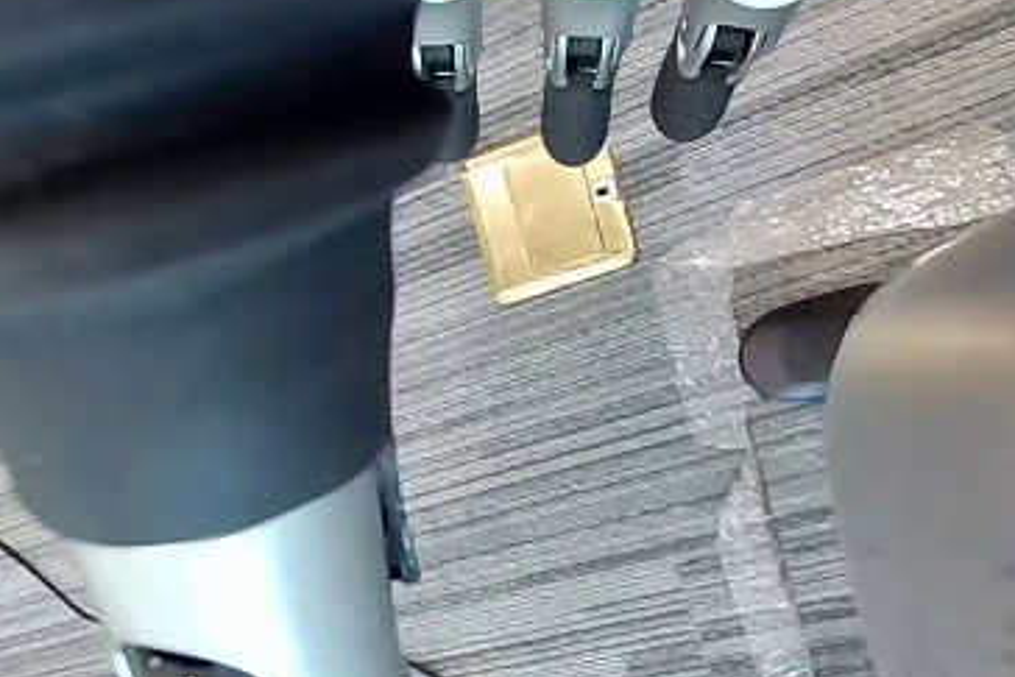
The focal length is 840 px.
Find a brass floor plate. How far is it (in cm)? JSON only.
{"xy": [553, 224], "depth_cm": 62.9}
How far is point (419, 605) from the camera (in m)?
0.699
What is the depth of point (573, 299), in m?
0.640
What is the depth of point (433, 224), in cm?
67.3
